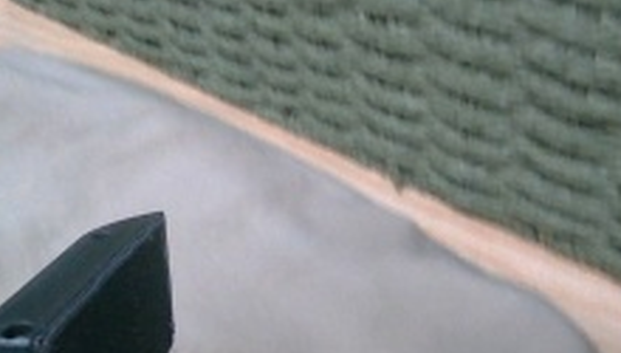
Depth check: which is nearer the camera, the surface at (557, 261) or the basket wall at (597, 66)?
basket wall at (597, 66)
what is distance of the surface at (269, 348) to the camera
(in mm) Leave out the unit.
167
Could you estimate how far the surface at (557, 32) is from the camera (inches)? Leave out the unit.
5.2
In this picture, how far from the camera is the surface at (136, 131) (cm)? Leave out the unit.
23.9
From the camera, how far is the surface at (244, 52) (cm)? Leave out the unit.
21.4
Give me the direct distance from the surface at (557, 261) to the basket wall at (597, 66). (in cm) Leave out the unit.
6.4
